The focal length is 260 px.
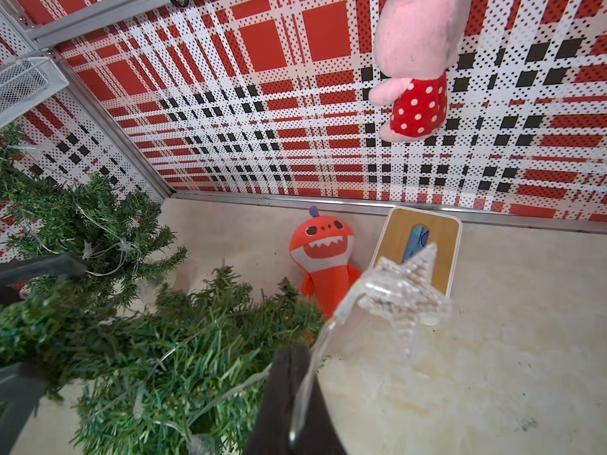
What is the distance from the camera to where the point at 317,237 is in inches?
18.93

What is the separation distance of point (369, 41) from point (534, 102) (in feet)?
0.858

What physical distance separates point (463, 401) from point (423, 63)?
0.423 m

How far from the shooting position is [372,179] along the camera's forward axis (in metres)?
0.622

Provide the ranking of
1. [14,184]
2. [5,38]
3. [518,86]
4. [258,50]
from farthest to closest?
[5,38] > [258,50] > [518,86] > [14,184]

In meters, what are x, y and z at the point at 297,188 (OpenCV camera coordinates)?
(-0.019, -0.104, 0.722)

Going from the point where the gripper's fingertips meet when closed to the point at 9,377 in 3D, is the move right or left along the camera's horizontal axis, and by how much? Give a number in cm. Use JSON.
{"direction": "left", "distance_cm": 13.2}

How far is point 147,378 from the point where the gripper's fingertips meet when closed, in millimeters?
112

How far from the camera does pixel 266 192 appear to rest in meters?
0.776

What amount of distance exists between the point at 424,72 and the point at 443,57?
2.2 centimetres

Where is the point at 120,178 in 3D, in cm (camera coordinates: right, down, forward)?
(-55.6, -13.9, 73.7)

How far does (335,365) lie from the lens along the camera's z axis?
436mm

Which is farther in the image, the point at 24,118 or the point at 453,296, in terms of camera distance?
the point at 24,118

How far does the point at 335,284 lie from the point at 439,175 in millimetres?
321

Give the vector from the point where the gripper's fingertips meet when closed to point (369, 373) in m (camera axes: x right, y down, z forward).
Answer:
(0.110, 0.169, 0.324)

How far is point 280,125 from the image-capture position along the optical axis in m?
0.567

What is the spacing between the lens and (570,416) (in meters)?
0.347

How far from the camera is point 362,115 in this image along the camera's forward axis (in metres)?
0.496

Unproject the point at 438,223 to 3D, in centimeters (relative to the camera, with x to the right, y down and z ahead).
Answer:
(24.4, -0.8, 48.0)

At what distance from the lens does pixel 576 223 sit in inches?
19.66

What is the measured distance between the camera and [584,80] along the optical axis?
0.363 metres

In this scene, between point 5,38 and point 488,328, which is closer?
point 488,328

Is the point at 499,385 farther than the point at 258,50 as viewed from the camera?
No

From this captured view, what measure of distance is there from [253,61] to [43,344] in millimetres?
485

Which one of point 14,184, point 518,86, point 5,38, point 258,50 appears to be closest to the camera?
point 14,184

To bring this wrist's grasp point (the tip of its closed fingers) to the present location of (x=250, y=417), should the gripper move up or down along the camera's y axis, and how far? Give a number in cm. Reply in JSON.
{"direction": "down", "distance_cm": 5.4}

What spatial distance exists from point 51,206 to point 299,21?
46.0 cm
